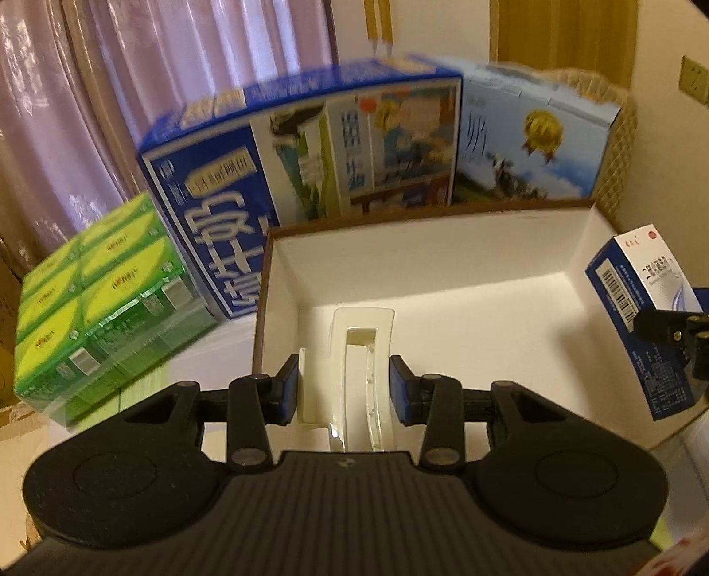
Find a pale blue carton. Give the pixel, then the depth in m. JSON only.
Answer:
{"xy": [531, 146], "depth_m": 0.302}

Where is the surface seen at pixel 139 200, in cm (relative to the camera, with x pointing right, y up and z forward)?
(-30.6, 12.0, 40.9)

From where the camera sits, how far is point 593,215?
27.8cm

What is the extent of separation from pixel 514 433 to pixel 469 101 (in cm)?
37.7

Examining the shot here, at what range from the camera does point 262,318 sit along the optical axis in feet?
0.75

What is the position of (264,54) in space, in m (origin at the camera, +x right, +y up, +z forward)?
(-0.274, 0.763, 0.892)

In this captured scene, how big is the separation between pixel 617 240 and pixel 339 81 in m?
0.23

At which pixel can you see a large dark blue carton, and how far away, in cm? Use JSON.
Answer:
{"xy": [309, 150], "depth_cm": 25.3}

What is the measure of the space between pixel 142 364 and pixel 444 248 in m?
0.35

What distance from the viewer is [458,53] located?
1.473ft

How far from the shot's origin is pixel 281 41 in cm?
92.0

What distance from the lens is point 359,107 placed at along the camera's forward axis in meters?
0.24

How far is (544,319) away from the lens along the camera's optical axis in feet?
1.05

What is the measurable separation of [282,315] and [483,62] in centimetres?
41.7

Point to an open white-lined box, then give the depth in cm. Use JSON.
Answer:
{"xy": [443, 265], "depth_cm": 33.1}

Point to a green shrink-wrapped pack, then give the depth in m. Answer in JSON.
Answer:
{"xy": [102, 301], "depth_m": 0.278}

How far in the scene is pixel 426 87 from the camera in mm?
238

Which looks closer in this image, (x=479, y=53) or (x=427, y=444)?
(x=427, y=444)

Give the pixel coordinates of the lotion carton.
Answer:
(642, 305)

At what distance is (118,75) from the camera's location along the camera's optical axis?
0.75 metres

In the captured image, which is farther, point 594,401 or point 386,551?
point 594,401

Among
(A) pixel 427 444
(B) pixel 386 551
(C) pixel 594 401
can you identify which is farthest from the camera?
(C) pixel 594 401
